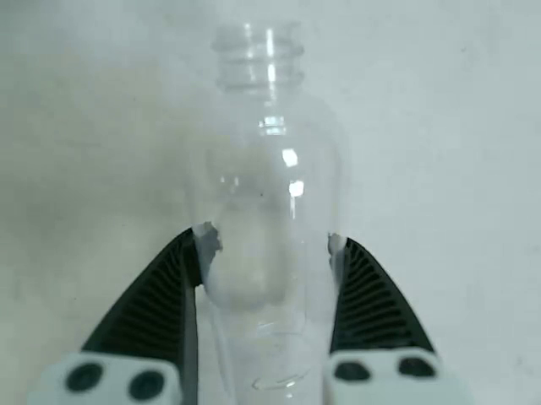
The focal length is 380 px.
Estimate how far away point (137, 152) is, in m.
0.13
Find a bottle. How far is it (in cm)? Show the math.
Pixel: (265, 179)
Endpoints: (192, 213), (339, 213)
Size in the image = 339 - 192 = 147 px
Actual size ≈ 5.7 cm
Depth = focal length × actual size / size in the image = 380 × 5.7 / 147 = 14.7 cm
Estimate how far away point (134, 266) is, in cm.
14.3
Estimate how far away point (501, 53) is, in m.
0.14
